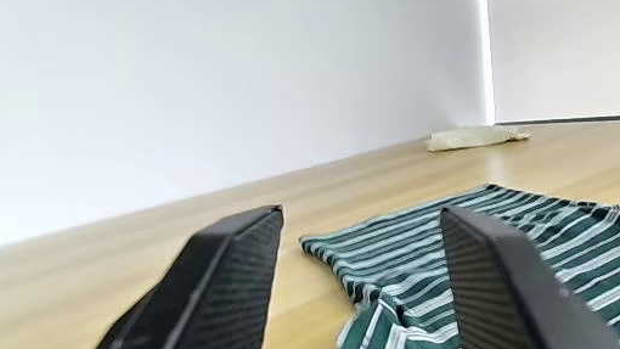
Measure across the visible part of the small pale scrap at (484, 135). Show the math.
Physical size ≈ 21.0 cm
Opposite edges: (427, 142), (525, 131)
Size in pixels = sqrt((525 - 427)^2 + (142 - 131)^2) = 99 px
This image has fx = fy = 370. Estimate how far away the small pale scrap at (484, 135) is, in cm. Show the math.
Distance from the camera = focal length * physical size / size in pixels = 370 * 21.0 / 99 = 78.5 cm
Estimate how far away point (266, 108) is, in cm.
71.6
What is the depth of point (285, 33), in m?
0.714
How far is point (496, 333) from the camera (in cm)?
6.7
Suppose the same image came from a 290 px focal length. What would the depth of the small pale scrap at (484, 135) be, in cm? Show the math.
Distance from the camera = focal length * physical size / size in pixels = 290 * 21.0 / 99 = 61.5 cm
